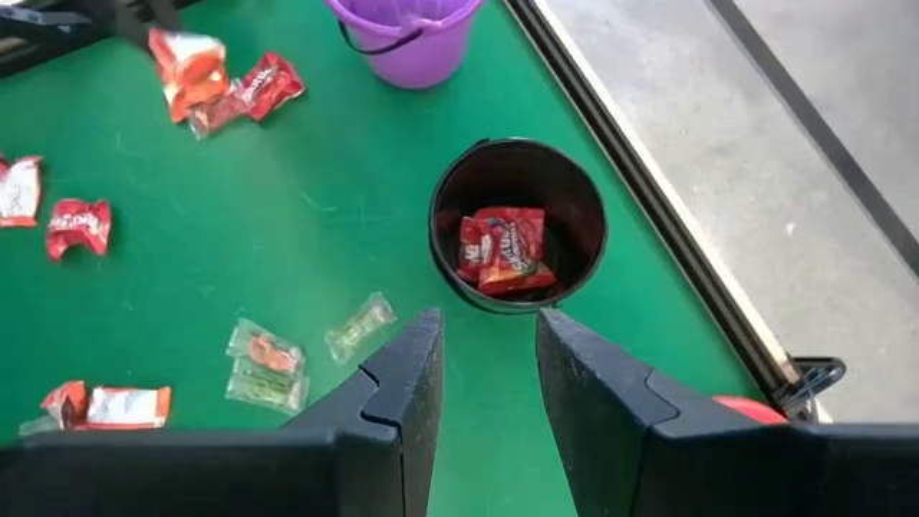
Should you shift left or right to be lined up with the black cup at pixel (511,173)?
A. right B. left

A.

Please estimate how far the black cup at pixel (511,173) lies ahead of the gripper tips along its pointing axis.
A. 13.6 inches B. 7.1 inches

A.

